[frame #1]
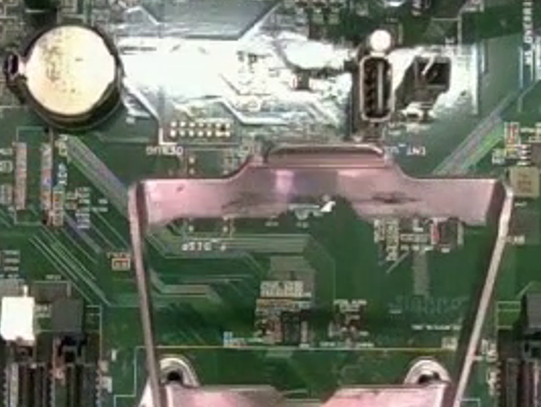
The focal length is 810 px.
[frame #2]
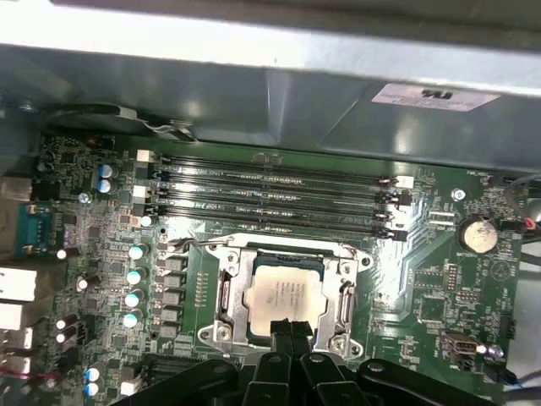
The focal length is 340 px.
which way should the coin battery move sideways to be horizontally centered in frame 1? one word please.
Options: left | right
right
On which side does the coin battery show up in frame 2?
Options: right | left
right
